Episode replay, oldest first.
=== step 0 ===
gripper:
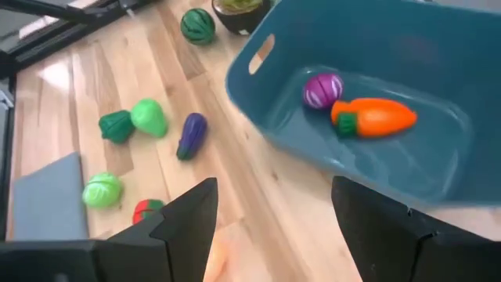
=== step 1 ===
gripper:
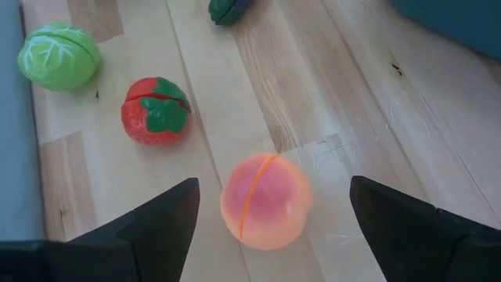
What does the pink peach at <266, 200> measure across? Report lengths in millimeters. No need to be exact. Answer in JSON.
{"answer_mm": 47}

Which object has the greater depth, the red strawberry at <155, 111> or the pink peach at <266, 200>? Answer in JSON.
{"answer": "red strawberry"}

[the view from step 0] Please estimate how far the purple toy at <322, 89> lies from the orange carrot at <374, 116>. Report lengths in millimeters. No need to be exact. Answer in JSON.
{"answer_mm": 72}

